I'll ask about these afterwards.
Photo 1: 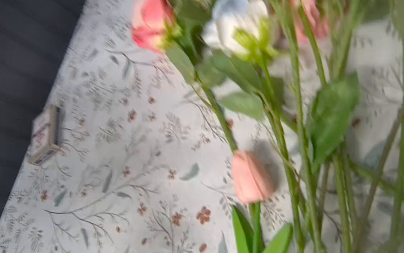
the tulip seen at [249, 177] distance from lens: 22 cm
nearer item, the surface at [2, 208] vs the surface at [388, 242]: the surface at [388, 242]
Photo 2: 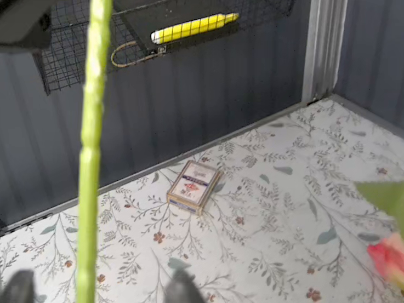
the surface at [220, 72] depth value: 75 cm
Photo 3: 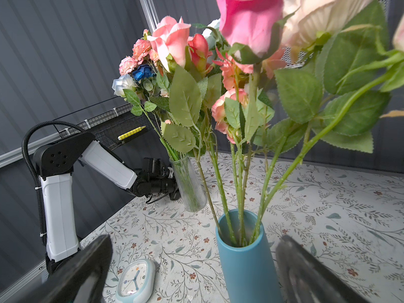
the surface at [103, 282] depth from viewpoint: 8 cm
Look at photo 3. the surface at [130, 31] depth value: 78 cm
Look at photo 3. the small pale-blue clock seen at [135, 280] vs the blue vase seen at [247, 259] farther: the small pale-blue clock
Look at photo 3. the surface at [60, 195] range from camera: 39 cm
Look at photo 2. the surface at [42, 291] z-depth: 53 cm
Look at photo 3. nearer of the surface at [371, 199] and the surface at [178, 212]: the surface at [371, 199]
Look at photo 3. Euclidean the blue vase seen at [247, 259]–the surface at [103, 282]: 20 cm
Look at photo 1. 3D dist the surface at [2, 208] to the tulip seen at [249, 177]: 60 cm
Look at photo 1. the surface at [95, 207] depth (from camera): 40 cm
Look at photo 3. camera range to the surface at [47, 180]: 37 cm
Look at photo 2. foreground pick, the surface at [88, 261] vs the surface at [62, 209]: the surface at [88, 261]
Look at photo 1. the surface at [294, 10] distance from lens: 25 cm
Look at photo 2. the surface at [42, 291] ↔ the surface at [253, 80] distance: 55 cm
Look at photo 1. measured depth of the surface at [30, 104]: 65 cm
